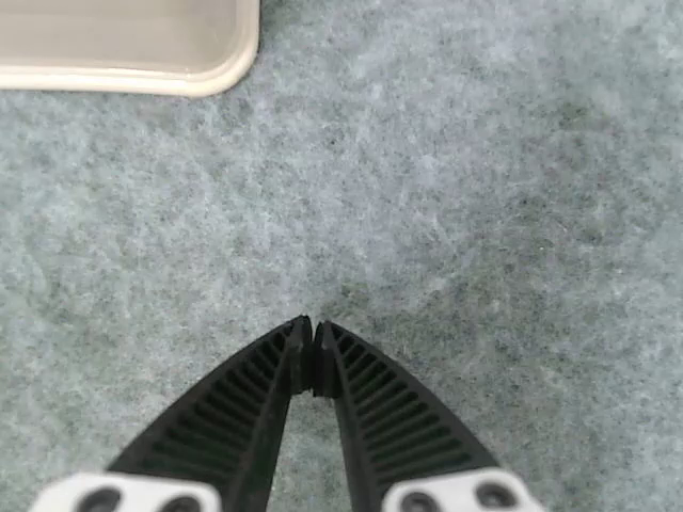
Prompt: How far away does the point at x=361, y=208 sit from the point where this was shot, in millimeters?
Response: 148 mm

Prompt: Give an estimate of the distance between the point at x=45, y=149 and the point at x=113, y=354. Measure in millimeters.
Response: 66 mm

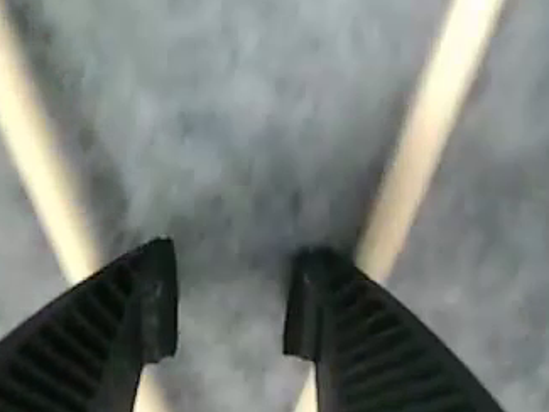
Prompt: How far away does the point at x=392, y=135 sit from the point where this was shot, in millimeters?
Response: 124 mm

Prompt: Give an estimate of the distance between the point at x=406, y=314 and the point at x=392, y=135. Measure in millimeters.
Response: 29 mm

